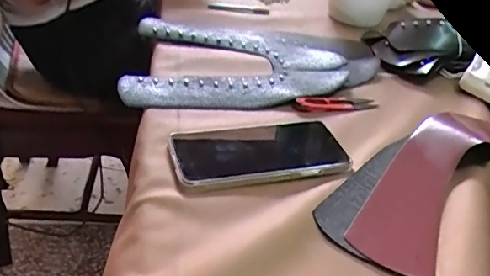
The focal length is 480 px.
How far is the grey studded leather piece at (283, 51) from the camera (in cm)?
62.8
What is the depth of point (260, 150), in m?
0.45
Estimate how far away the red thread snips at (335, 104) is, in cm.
56.4
